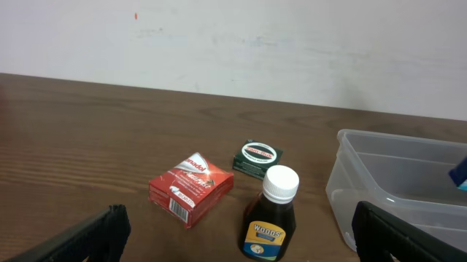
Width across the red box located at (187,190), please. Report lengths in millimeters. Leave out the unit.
81

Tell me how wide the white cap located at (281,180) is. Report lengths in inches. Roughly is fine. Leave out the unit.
1

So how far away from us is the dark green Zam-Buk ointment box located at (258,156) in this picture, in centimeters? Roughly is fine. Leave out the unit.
37

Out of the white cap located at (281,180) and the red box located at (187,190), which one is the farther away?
red box

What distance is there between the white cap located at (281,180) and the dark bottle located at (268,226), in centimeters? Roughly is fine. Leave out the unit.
5

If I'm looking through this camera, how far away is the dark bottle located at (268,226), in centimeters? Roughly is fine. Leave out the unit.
22

